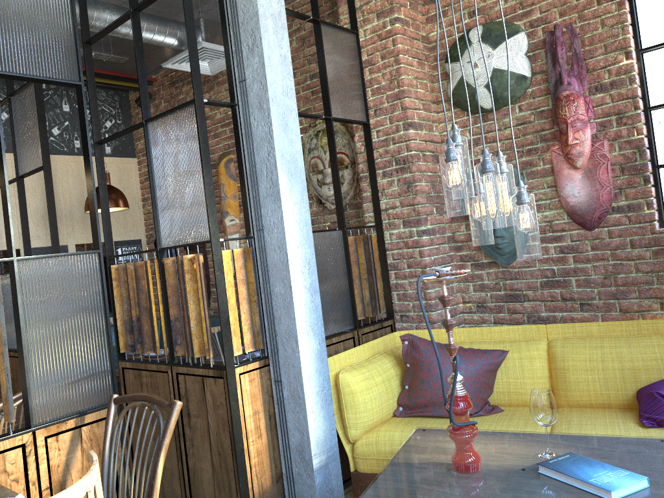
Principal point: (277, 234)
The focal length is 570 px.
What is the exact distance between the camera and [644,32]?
3.04 meters

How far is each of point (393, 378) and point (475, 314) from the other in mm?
893

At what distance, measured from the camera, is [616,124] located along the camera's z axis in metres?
3.03

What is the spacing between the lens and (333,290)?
3.26 metres

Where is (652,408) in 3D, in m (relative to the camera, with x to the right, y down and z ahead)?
(1.64, 0.76, 2.49)

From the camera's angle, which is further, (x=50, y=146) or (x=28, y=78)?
(x=50, y=146)

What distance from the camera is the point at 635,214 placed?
300cm

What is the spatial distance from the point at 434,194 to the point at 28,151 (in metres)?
2.78

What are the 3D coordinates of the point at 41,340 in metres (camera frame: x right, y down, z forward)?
(-0.84, 0.38, 2.04)

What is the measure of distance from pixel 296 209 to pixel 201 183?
0.47 meters

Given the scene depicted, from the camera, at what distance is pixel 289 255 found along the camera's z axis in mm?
2676

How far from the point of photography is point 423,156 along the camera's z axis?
139 inches

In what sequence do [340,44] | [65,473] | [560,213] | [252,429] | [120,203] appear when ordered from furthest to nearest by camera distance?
[120,203], [340,44], [560,213], [252,429], [65,473]

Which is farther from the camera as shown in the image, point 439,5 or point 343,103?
point 343,103

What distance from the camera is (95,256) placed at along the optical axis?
7.31 ft

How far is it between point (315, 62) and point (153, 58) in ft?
6.12

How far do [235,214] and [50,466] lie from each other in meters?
3.23

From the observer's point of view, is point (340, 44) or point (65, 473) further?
point (340, 44)

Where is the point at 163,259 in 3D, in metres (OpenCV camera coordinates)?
(-0.58, 0.13, 2.91)

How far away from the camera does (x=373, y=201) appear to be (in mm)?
3683

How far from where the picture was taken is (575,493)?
1714 millimetres

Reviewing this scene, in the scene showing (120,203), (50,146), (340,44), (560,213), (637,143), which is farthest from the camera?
(50,146)

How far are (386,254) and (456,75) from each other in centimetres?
118
